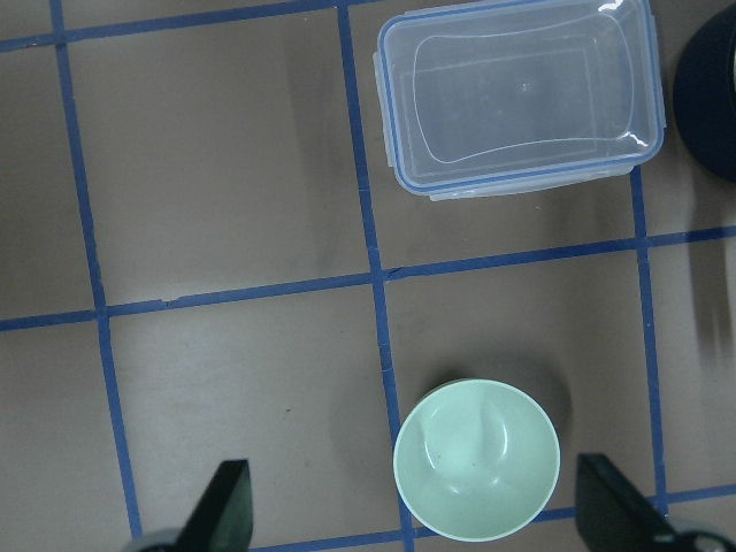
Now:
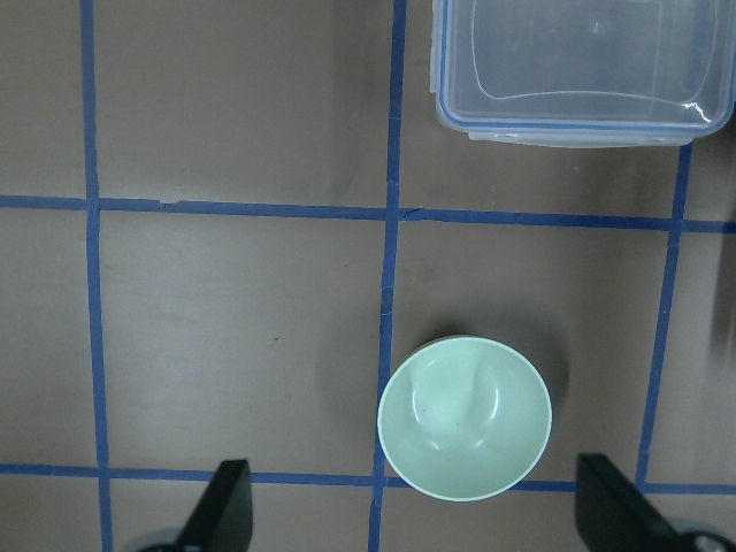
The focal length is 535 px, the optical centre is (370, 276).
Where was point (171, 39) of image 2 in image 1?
[154, 155]
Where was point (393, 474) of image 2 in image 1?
[419, 524]
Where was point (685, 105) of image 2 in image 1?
[620, 139]
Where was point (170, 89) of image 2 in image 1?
[158, 198]
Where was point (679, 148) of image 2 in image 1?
[627, 175]
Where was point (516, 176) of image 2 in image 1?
[485, 223]
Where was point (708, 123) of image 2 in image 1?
[645, 151]
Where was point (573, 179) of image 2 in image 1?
[537, 218]
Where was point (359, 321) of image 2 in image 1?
[363, 381]
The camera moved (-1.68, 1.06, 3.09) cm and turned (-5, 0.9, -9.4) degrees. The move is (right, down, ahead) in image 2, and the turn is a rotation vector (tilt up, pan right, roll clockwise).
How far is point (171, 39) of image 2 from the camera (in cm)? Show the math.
Match in image 1: (154, 155)
Lens distortion: small
Corrected for the turn = (154, 155) rotated by (5, -0.9, 9.4) degrees = (166, 68)
Shift in y = 68 − 39 = 29 px
Pixels from centre = 68 − 276 = -208 px
Depth = (focal length × move down − pixels from centre × move ahead) ÷ shift = (535 × 1.06 − (-208) × 3.09) ÷ 29 = (567.1 − (-642.72)) ÷ 29 = 1209.82 ÷ 29 = 41.7 cm
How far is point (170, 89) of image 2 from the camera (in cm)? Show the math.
Match in image 1: (158, 198)
Lens distortion: small
Corrected for the turn = (158, 198) rotated by (5, -0.9, 9.4) degrees = (164, 114)
Shift in y = 114 − 89 = 25 px
Pixels from centre = 114 − 276 = -162 px
Depth = (focal length × move down − pixels from centre × move ahead) ÷ shift = (535 × 1.06 − (-162) × 3.09) ÷ 25 = (567.1 − (-500.58)) ÷ 25 = 1067.68 ÷ 25 = 42.7 cm
